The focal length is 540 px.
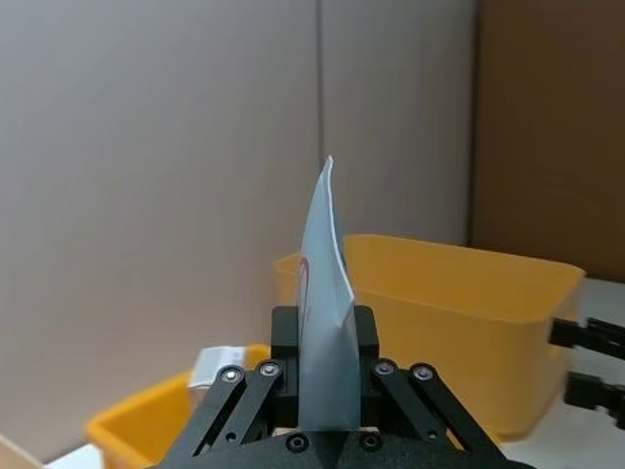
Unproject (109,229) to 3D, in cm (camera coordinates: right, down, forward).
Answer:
(-17.9, -0.4, 46.6)

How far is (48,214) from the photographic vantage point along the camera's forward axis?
42.2 centimetres

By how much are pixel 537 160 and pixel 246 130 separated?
1.945ft

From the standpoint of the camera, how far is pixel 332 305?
157mm

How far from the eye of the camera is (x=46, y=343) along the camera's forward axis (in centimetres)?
43.8

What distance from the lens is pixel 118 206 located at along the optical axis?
1.542 feet

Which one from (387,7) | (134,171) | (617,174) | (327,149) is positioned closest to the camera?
(134,171)

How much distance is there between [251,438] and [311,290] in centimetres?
4.5

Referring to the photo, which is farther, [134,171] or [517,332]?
[134,171]

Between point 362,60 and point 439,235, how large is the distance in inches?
15.32

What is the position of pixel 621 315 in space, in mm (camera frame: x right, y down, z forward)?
(441, 115, 766)

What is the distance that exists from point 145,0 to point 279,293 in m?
0.320

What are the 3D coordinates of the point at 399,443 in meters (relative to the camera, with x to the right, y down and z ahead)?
(0.022, 0.052, 0.134)

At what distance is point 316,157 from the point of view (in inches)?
26.73

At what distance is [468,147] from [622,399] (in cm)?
77.5

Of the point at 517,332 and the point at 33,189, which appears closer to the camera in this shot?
the point at 33,189

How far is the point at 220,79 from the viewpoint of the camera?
0.539 m

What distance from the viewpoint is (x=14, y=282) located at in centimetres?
40.9

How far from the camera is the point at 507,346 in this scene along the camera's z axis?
0.452m

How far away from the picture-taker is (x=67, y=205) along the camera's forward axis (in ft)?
1.420

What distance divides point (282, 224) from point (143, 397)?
28.6 centimetres

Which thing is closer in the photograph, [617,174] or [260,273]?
[260,273]

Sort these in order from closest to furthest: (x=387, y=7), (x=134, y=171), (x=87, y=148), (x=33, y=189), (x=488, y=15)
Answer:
(x=33, y=189) < (x=87, y=148) < (x=134, y=171) < (x=387, y=7) < (x=488, y=15)
